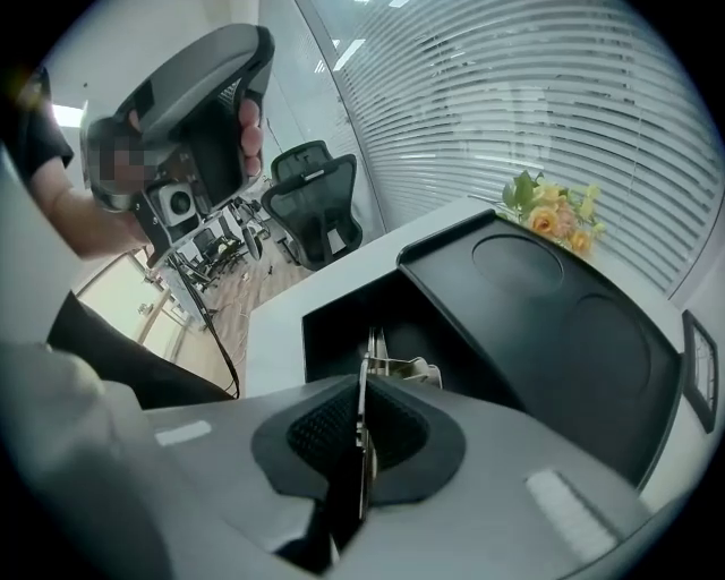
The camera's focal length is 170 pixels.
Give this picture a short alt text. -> A fisheye view of a gripper over a dark tray on a white table in an office, with a person holding a similar device on the left.
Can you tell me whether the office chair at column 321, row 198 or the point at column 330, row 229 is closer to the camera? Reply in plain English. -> The office chair at column 321, row 198, by the look of it.
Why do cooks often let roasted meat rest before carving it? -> Resting helps the meat hold on to its juices, so less runs out when it is cut.
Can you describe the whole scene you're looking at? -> I'm looking through a wide fisheye lens at a white surface with black trays on it, and my gripper is at the bottom of the view. A person on the left is holding a grey and black device, and beyond them is an office with mesh-backed chairs. On the right, yellow and orange flowers sit in front of a window wall with horizontal blinds.
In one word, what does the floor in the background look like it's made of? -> Wood
